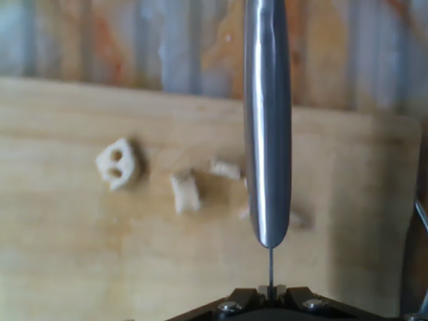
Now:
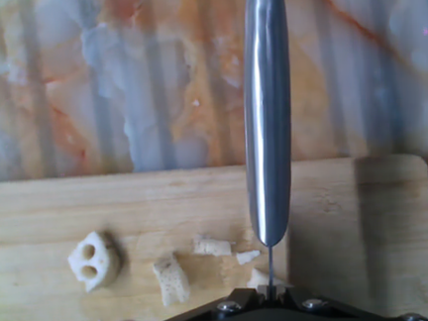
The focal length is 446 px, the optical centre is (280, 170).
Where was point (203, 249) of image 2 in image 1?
[219, 169]
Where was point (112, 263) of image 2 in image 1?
[135, 169]
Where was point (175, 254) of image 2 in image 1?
[192, 170]
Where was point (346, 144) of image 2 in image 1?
[355, 98]
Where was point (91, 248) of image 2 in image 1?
[119, 152]
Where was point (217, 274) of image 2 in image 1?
[225, 194]
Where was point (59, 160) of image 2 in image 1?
[96, 69]
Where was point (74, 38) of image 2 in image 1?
out of view
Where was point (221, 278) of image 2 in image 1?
[228, 199]
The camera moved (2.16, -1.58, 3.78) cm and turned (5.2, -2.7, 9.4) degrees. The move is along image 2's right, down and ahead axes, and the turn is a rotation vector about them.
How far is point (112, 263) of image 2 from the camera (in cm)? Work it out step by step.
In image 1: (135, 169)
Lens distortion: small
With the camera's turn undone = (135, 169) rotated by (-5.2, 2.7, -9.4) degrees = (162, 231)
Disparity in x = 162 − 112 = 50 px
Pixels from centre = 162 − 280 = -118 px
Depth = (focal length × move right − pixels from centre × move ahead) / disparity = (446 × 2.16 − (-118) × 3.78) / 50 = (963.36 − (-446.04)) / 50 = 1409.4 / 50 = 28.2 cm
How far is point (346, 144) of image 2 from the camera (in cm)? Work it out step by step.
In image 1: (355, 98)
Lens distortion: small
With the camera's turn undone = (355, 98) rotated by (-5.2, 2.7, -9.4) degrees = (366, 126)
Disparity in x = 366 − 346 = 20 px
Pixels from centre = 366 − 280 = 86 px
Depth = (focal length × move right − pixels from centre × move ahead) / disparity = (446 × 2.16 − 86 × 3.78) / 20 = (963.36 − 325.08) / 20 = 638.28 / 20 = 31.9 cm
